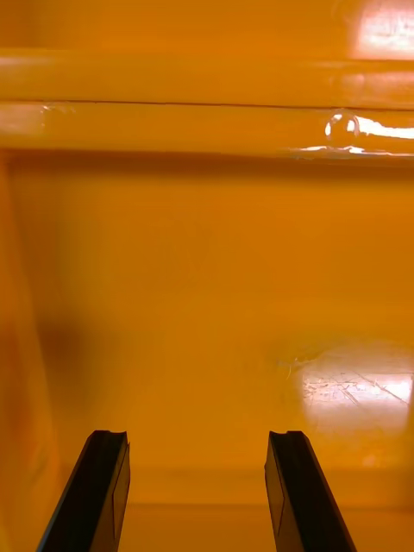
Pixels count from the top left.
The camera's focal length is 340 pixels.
Q: Which is nearer in depth, the point at [354, 185] or the point at [208, 373]?
A) the point at [354, 185] B) the point at [208, 373]
A: A) the point at [354, 185]
Q: What distance is the glossy yellow bin at [208, 258] from the camera at?
A) 202 mm B) 300 mm
A: A) 202 mm
Q: Determine the distance from the glossy yellow bin at [208, 258] to the point at [208, 373].
A) 81 mm B) 42 mm
A: A) 81 mm
Q: The point at [178, 356]: less than 500 mm from camera?
A) No B) Yes
A: B) Yes
Q: So which is further, the point at [198, 10] or the point at [19, 531]?
A) the point at [19, 531] B) the point at [198, 10]
A: A) the point at [19, 531]
Q: How much distance separates the camera from the point at [191, 297]?
A) 211 mm B) 350 mm C) 958 mm D) 579 mm
A: A) 211 mm
